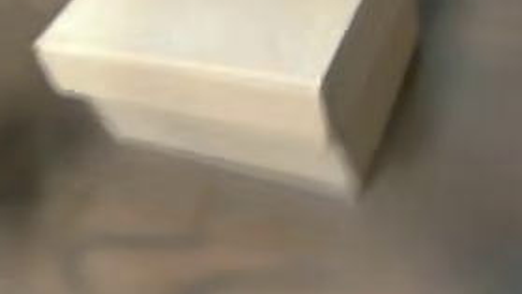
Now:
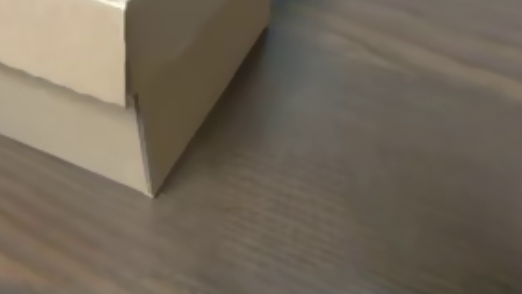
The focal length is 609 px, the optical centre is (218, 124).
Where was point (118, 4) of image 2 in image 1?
[312, 83]
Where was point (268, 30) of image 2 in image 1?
[420, 45]
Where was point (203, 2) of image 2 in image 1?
[366, 54]
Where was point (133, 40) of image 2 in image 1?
[326, 101]
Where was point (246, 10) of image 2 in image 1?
[398, 39]
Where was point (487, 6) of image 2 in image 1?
out of view
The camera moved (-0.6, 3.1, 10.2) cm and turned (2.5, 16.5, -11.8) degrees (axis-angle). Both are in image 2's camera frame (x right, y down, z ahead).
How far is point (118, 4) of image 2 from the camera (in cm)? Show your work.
Same point in image 1: (312, 83)
Lens distortion: small
Without the rotation = (312, 83) rotated by (-2.5, -16.5, 11.8) degrees = (140, 112)
Disparity in y = 112 - 4 = 108 px
Pixels from centre = 112 - 124 = -12 px
Depth = (focal length * move down - pixels from centre * move ahead) / disparity = (609 * 3.1 - (-12) * 10.2) / 108 = (1887.9 - (-122.4)) / 108 = 2010.3 / 108 = 18.6 cm
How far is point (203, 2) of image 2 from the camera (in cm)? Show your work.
Same point in image 1: (366, 54)
Lens distortion: small
Without the rotation = (366, 54) rotated by (-2.5, -16.5, 11.8) degrees = (197, 95)
Disparity in y = 95 - 2 = 93 px
Pixels from centre = 95 - 124 = -29 px
Depth = (focal length * move down - pixels from centre * move ahead) / disparity = (609 * 3.1 - (-29) * 10.2) / 93 = (1887.9 - (-295.8)) / 93 = 2183.7 / 93 = 23.5 cm
